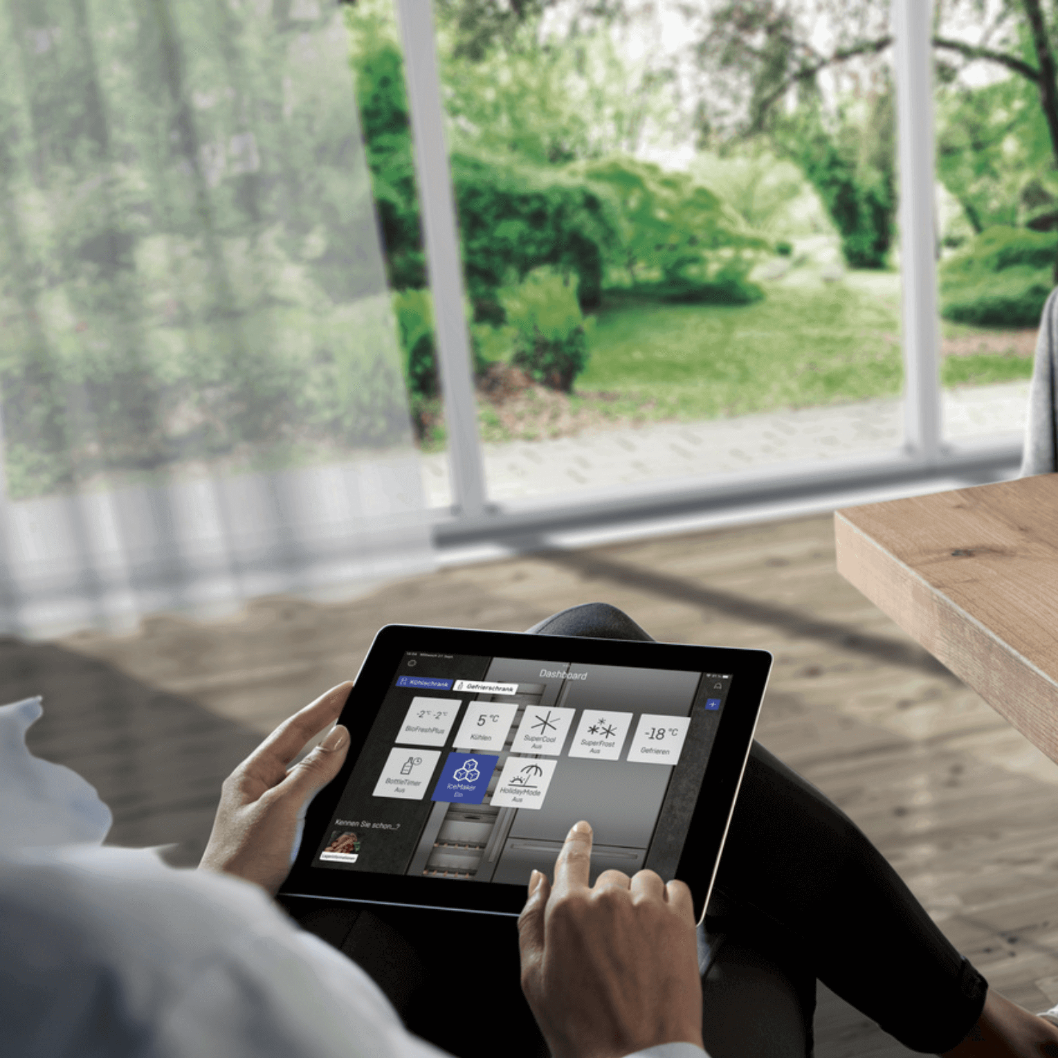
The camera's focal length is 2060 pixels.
**Question:** what is distance between the spot at pixel (686,733) and the spot at pixel (950,780)
[cm] Write numbers in words.
**Answer:** one hundred fifteen centimetres

**Question:** Report the point-to-point distance between the spot at pixel (847,933) and the black pants at pixel (749,971). [cm] Write numbers in words.
**Answer:** twelve centimetres

**Question:** Find the depth of the black pants at pixel (749,971). [cm] Write numbers in words.
**Answer:** one hundred forty centimetres

**Question:** Quick one: depth of the spot at pixel (686,733)? [cm] Write numbers in words.
**Answer:** one hundred thirty-three centimetres

**Question:** camera to the spot at pixel (502,853) distance pls
[cm] Write numbers in words.
**Answer:** one hundred twenty-nine centimetres

**Question:** Is it the case that the spot at pixel (950,780) is closer to the camera than the spot at pixel (847,933)?
**Answer:** no

